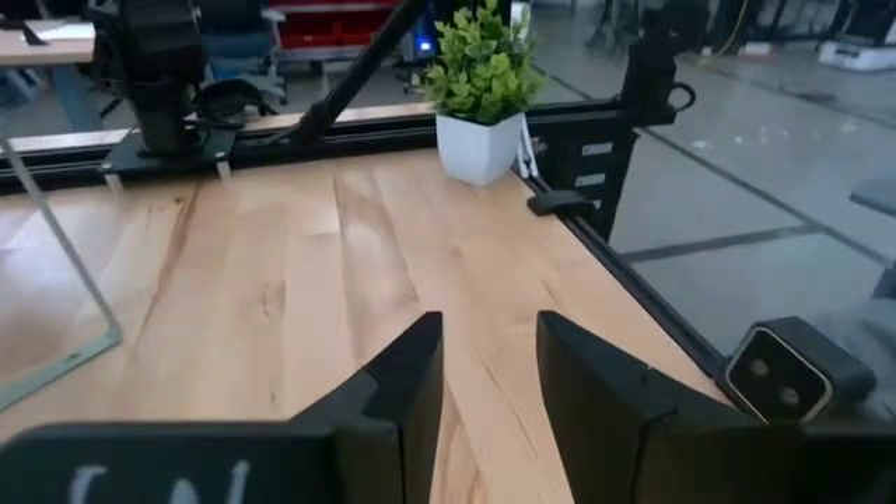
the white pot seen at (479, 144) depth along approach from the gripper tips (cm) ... 35
